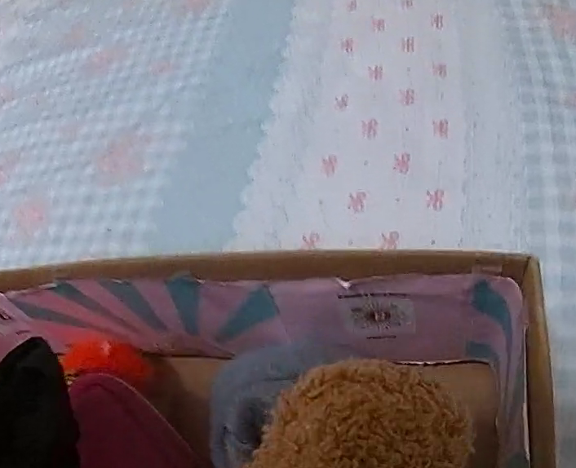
What's the straight distance from the spot at <490, 217> over to the spot at <467, 112>? Give it in mm. Digits only.
Answer:
86
How far apart are the spot at <223, 336> and the spot at <207, 162> in real space, point to point? Give it in mm. Digits only.
Answer:
157
Estimate the camera's range to the spot at <223, 336>. Give it in mm. Digits only.
Answer:
239
The spot at <490, 217> or the spot at <467, 112>: which one is farther away from the camera?
Answer:
spot at <467, 112>
Could you figure out which of the spot at <215, 144> and the spot at <248, 45> is farther away?
Answer:
spot at <248, 45>
Please tell me whether the spot at <236, 343> or the spot at <207, 162> is farther from the camera.
Answer:
spot at <207, 162>
